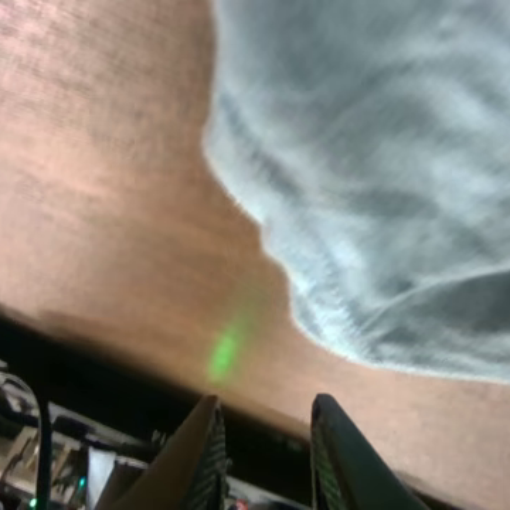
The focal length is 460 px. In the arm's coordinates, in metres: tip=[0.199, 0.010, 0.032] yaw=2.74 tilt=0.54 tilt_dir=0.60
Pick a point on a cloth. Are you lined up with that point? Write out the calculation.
Cloth: pixel (463, 148)
Where the gripper would land: (316, 272)
Error right in the image ≈ 0.024 m
Error up in the image ≈ 0.044 m
Image right, in the arm's axes = (cos(yaw), sin(yaw)) = (cos(2.74), sin(2.74)) = (-0.920, 0.391)
Image up, in the arm's axes = (-sin(yaw), cos(yaw)) = (-0.391, -0.920)
Move = error right × image right + error up × image up = 0.024 × (-0.920, 0.391) + 0.044 × (-0.391, -0.920) = (-0.039, -0.031) m
Target = tip + move = (0.199, 0.010) + (-0.039, -0.031) = (0.160, -0.021) m
Distance to move = √((-0.039)² + (-0.031)²) = 0.050 m
Lined up (within 0.02 m)? 0.050 ≥ 0.02, so no
